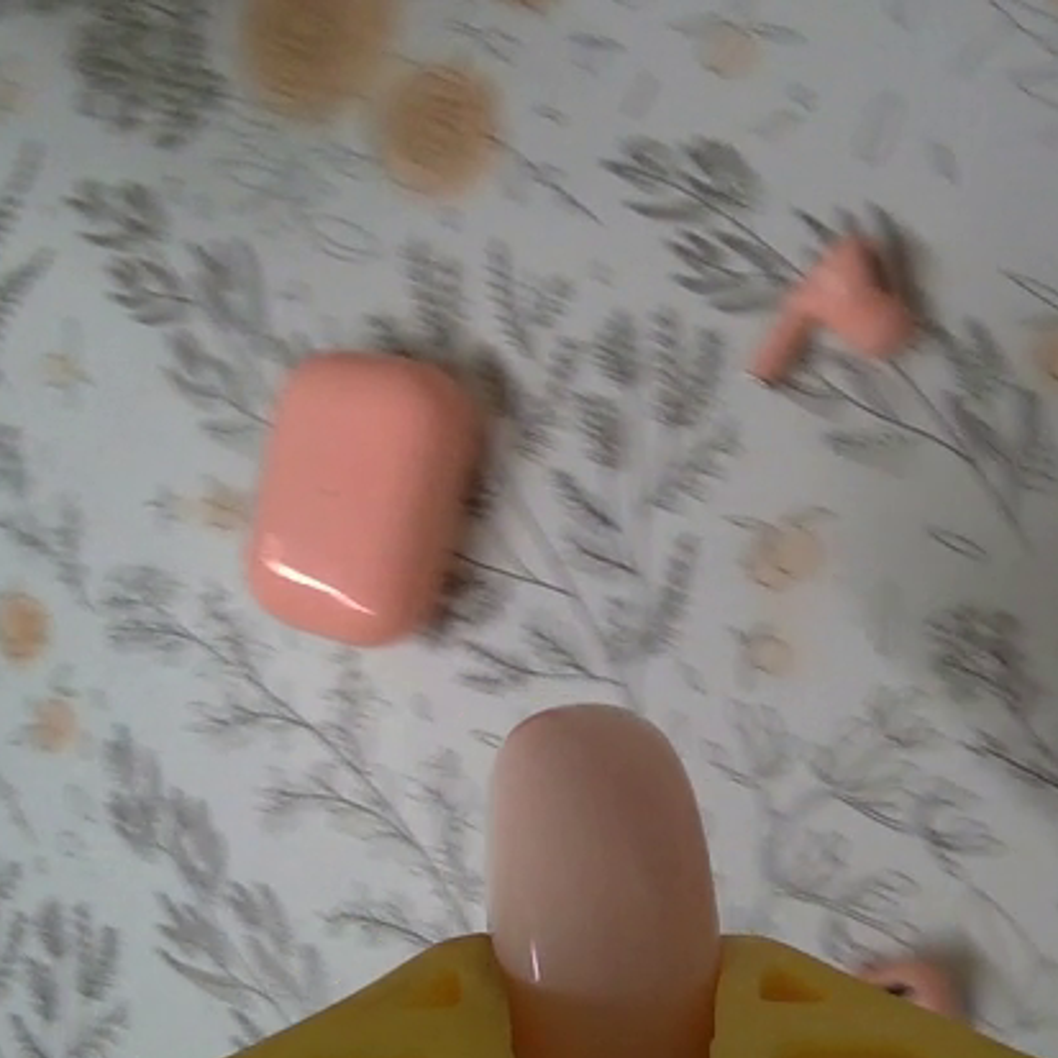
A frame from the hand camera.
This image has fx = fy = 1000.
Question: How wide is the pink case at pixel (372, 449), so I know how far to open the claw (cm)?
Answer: Width-wise, the pink case at pixel (372, 449) comes in at 4.3 cm.

